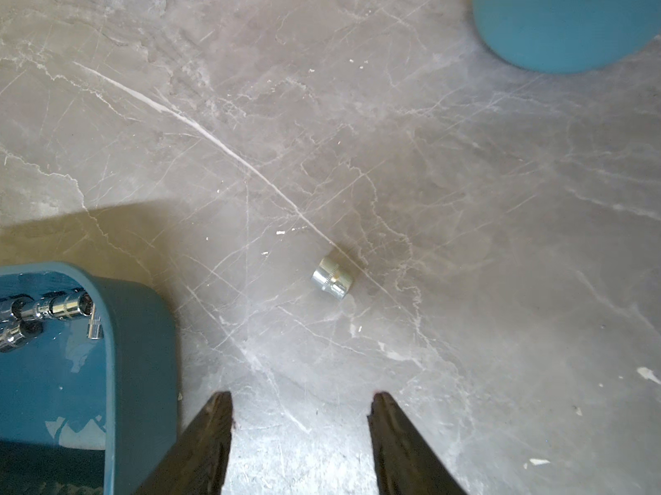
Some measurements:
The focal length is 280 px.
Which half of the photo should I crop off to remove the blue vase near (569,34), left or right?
Right.
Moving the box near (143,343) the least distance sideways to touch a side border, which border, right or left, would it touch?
Left.
